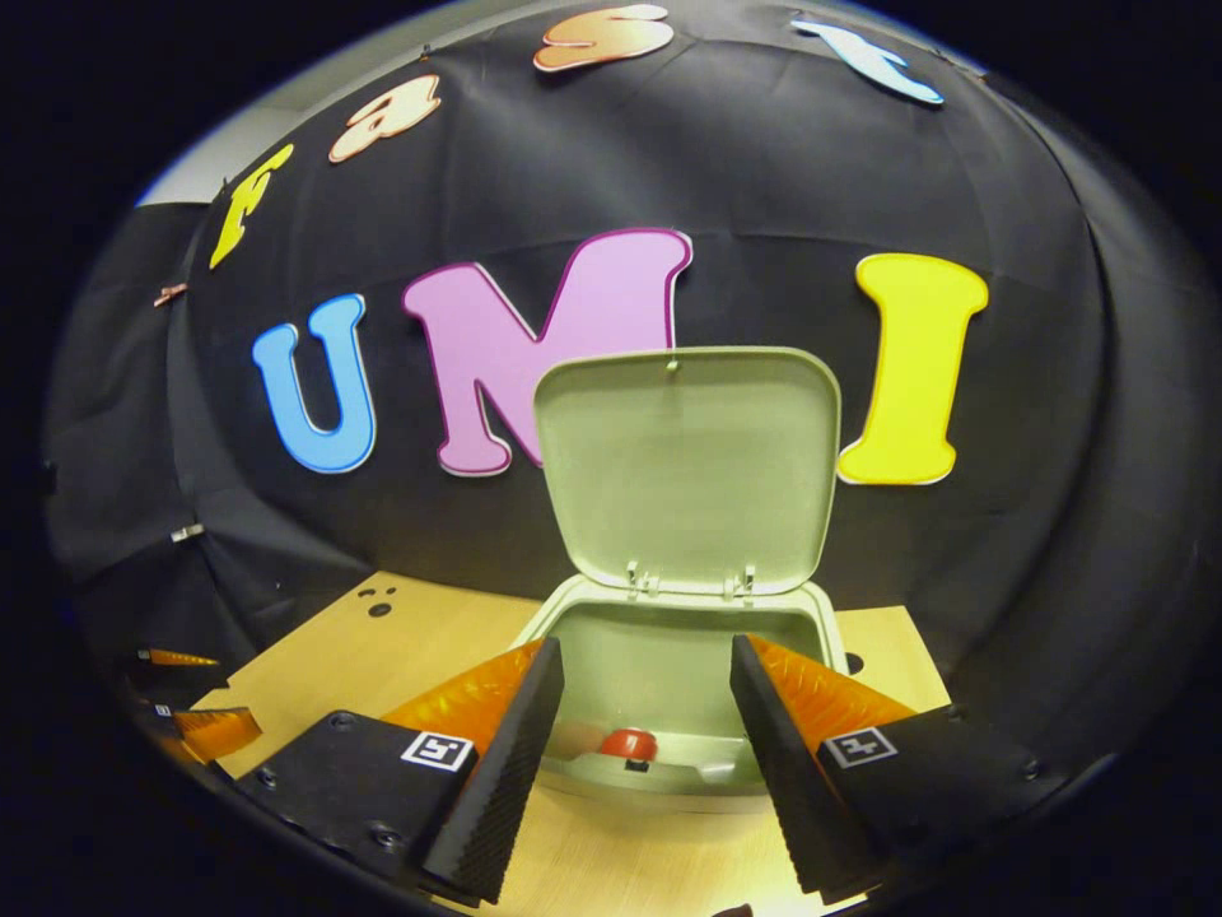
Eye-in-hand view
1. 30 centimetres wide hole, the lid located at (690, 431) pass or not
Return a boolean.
true
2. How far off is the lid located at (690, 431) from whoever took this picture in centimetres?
24.8
